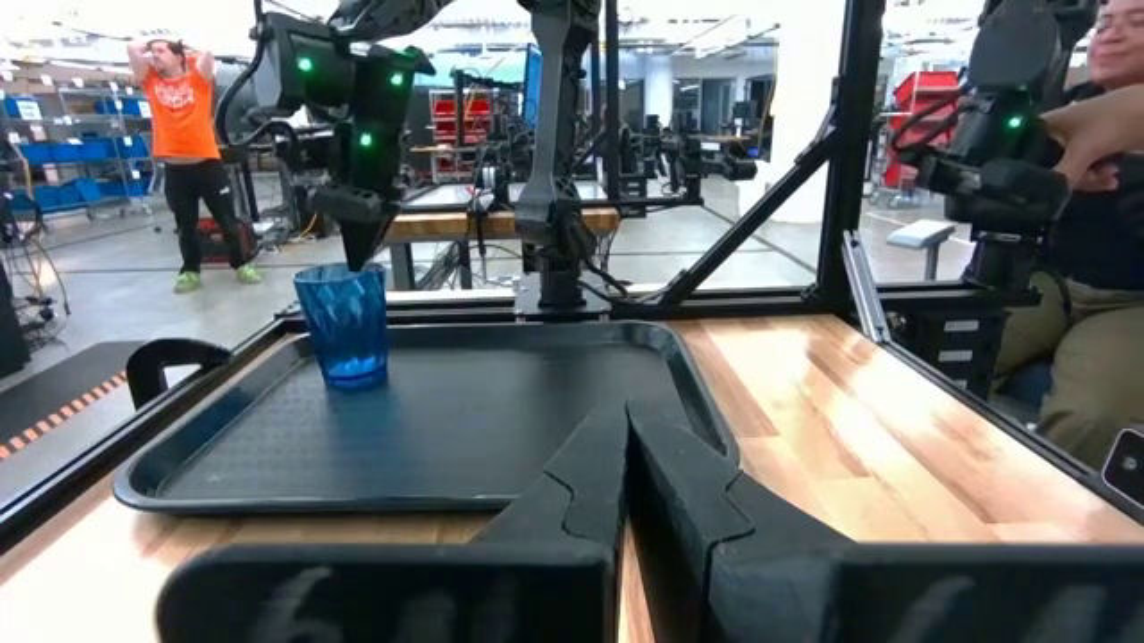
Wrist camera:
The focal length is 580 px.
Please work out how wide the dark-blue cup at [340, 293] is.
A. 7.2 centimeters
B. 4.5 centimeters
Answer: A. 7.2 centimeters
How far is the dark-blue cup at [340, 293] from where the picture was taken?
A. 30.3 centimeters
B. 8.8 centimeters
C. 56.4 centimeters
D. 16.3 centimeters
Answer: C. 56.4 centimeters
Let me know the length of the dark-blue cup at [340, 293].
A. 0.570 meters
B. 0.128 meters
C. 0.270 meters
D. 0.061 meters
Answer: B. 0.128 meters
